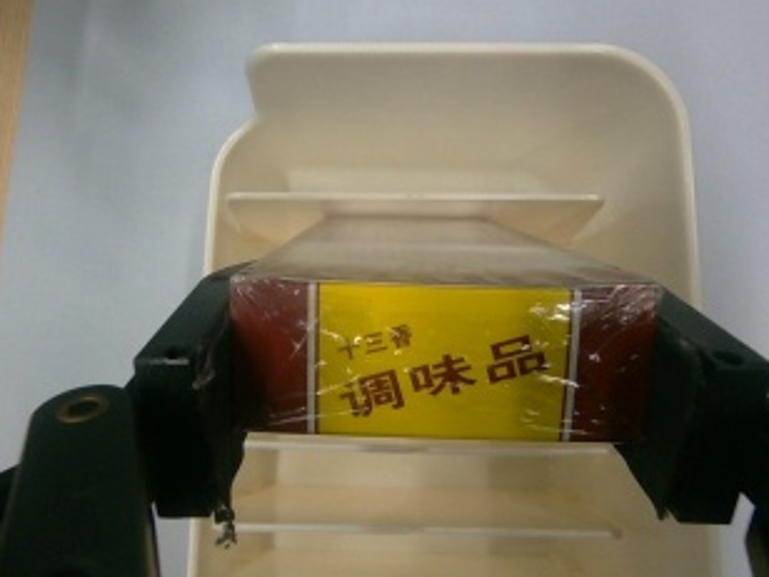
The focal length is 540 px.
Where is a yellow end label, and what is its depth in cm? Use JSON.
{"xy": [440, 358], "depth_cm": 6.4}
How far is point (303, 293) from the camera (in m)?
0.067
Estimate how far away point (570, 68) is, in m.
0.155
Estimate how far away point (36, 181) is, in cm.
24.7
